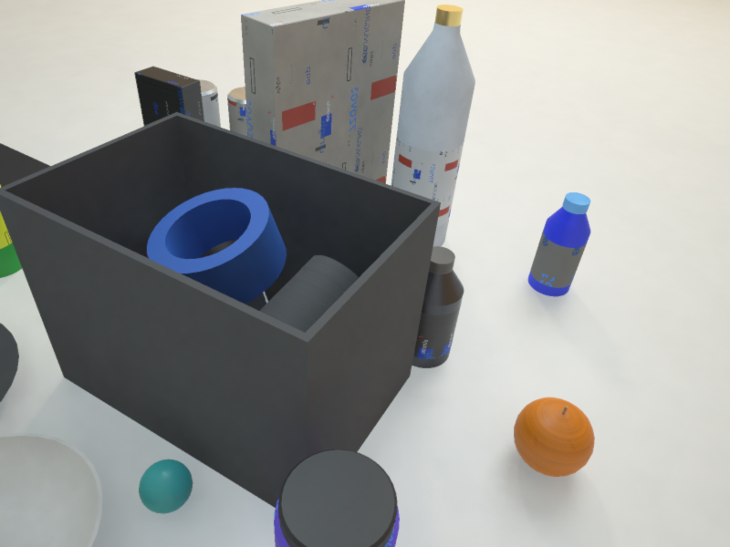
1. How far away does the box located at (325,80) sit from the point where this was shot?
65.8 centimeters.
2. How far away does the surface at (174,124) sit from the point where this was shot?
58.7 centimeters.
3. How far away does the bottle located at (561,247) sit from the point where this was shot?
70.1 centimeters.
4. How far away does the surface at (287,256) sit from the point where this was shot?
61.2 centimeters.
5. How far away does the surface at (440,385) sit from the point where this was shot?
61.4 centimeters.
6. How far away does the surface at (701,421) sit from the point where this was shot?
60.0 centimeters.
